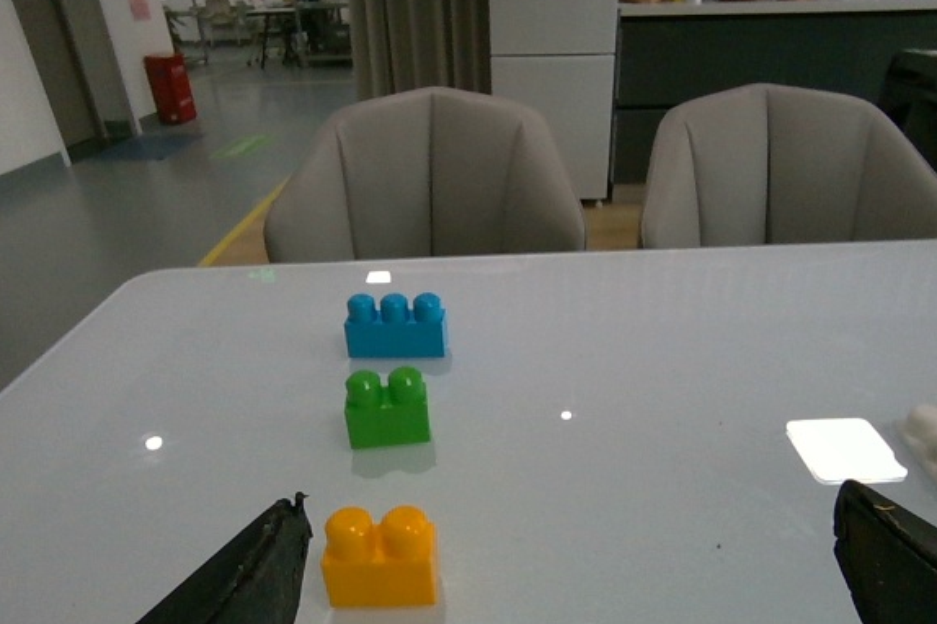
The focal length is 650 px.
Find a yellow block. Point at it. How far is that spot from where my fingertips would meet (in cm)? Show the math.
Where the fingertips would meet: pixel (550, 488), depth ≈ 10.2 cm
Yellow block: pixel (381, 556), depth ≈ 36.9 cm
Forward = object depth − fingertip depth = 36.9 − 10.2 = 26.7 cm
Right of the fingertips ≈ -7.3 cm
Down from the fingertips ≈ 9.5 cm
Total distance = √(forward² + right² + down²) = √(26.7² + (-7.3)² + 9.5²) = 29.3 cm
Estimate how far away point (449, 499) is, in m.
0.470
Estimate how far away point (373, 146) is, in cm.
104.2
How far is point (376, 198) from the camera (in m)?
1.058
